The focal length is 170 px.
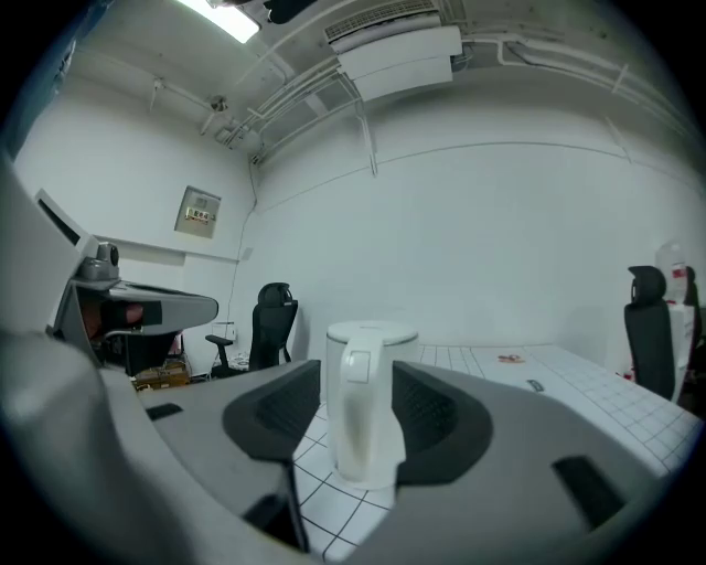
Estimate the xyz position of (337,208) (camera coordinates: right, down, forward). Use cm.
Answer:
(-12.6, -58.9, 127.1)

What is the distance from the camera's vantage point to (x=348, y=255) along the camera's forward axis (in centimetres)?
119.1

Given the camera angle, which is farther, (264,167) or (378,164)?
(264,167)

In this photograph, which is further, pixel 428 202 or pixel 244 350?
pixel 244 350

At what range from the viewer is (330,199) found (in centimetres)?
130.9

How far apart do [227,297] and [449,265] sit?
2.136 meters

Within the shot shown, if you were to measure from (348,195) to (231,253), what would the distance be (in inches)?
58.22

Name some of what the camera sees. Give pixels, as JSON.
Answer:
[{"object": "electric kettle", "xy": [361, 411]}]

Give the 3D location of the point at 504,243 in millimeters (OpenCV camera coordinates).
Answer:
(859, -213, 732)

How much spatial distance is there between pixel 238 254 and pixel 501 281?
2.417m

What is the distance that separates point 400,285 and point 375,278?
0.174 metres

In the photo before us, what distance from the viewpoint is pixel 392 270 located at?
1.034m

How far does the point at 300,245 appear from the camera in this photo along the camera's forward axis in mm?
1420

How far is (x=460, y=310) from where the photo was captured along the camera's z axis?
32.78 inches

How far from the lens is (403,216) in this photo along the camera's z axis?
3.353ft

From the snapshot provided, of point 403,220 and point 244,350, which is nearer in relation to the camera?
point 403,220

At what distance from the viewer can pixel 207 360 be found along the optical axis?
53.50 inches

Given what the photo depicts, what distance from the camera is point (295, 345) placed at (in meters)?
1.376
